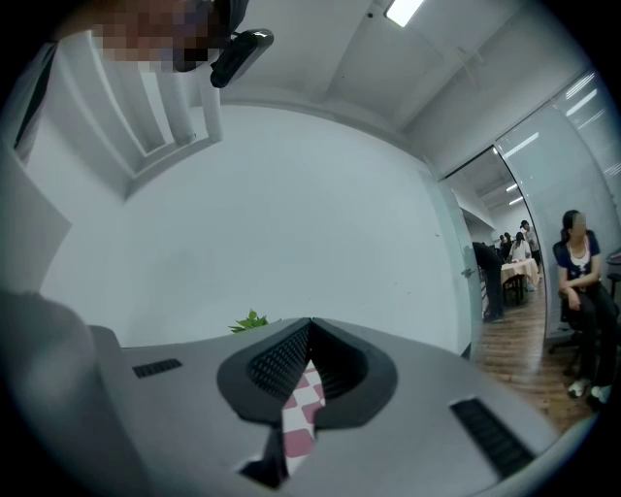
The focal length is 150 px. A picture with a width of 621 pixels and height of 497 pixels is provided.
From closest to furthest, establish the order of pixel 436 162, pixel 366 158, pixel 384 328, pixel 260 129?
pixel 384 328, pixel 260 129, pixel 366 158, pixel 436 162

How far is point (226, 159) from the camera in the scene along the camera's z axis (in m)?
0.65

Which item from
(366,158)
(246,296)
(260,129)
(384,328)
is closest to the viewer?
(246,296)

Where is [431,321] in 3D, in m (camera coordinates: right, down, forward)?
(0.842, 0.512, 0.781)

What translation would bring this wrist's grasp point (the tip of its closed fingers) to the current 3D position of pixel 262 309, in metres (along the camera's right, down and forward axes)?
(-0.182, 0.187, 0.431)

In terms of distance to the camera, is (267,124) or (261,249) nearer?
(261,249)

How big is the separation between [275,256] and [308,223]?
0.22m

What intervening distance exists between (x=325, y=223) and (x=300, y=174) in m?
0.32

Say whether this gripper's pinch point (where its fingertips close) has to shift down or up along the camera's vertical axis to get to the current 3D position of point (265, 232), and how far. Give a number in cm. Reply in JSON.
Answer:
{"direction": "up", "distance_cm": 12.3}

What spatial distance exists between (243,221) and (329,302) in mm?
520

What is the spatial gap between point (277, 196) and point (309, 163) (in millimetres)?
320

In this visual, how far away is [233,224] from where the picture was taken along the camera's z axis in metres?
0.58

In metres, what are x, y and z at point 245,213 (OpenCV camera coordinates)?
(-0.293, -0.158, 0.612)

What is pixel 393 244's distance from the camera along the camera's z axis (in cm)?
83.1

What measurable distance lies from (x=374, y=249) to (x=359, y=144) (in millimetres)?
923

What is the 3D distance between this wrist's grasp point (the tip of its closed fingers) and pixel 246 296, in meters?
0.51

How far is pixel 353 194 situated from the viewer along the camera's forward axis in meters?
0.83

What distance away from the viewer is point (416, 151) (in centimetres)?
166.7

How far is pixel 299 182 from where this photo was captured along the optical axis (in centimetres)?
74.0

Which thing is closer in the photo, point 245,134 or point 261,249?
point 261,249

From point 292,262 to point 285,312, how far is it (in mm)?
208

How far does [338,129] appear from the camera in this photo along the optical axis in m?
1.01

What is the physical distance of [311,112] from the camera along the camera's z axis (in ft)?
3.89

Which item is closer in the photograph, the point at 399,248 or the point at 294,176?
the point at 294,176

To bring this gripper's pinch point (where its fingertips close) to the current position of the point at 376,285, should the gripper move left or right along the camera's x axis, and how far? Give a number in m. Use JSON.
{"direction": "right", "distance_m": 0.357}

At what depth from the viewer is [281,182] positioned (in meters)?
0.71

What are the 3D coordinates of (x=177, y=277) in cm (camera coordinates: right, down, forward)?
(-53.6, 11.6, 46.1)
